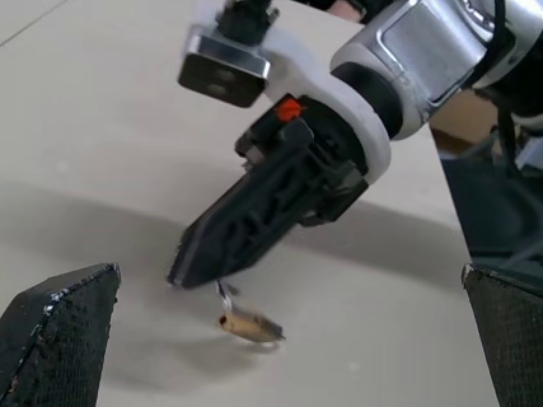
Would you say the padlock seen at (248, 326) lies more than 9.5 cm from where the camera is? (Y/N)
Y
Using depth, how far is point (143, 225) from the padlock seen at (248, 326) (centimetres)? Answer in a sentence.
A straight line from point (143, 225) to the padlock seen at (248, 326) would be 8.6 cm long.
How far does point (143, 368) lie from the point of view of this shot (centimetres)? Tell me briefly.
Point (143, 368) sits 20.5 cm from the camera.
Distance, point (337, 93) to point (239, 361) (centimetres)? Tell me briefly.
Point (337, 93) and point (239, 361) are 12.6 cm apart.
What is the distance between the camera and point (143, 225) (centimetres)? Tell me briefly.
From the lens, point (143, 225) is about 26.9 cm away.
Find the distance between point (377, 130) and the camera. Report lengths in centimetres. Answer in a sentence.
As far as I can tell, point (377, 130) is 21.8 cm from the camera.
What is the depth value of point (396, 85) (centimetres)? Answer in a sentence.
As far as I can tell, point (396, 85) is 23.5 cm from the camera.
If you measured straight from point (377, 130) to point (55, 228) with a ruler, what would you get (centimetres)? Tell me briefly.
From point (377, 130) to point (55, 228) it is 16.3 cm.
